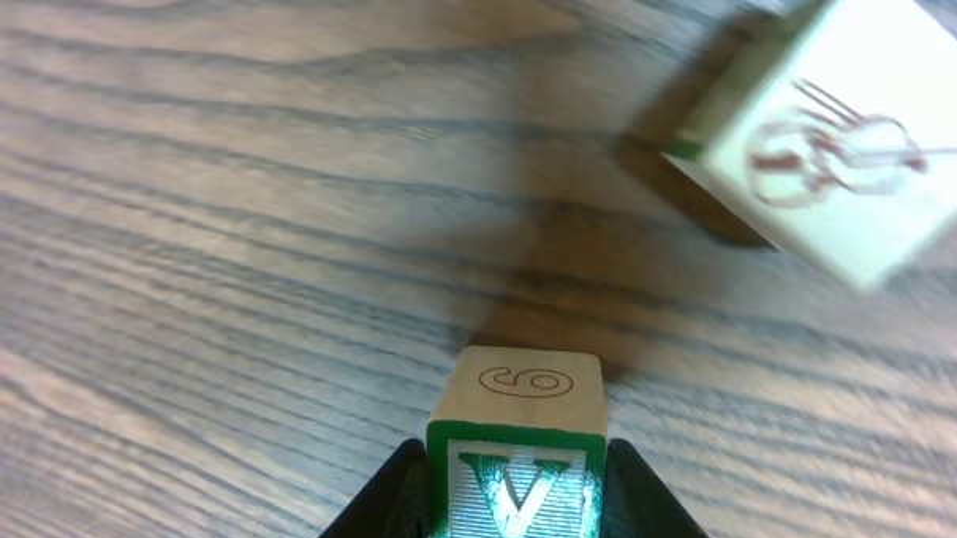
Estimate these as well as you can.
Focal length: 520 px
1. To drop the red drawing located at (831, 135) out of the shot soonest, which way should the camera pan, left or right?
left
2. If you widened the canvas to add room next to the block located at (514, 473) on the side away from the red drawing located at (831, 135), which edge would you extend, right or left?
left
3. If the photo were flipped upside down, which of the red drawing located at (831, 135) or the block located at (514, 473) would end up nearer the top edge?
the block
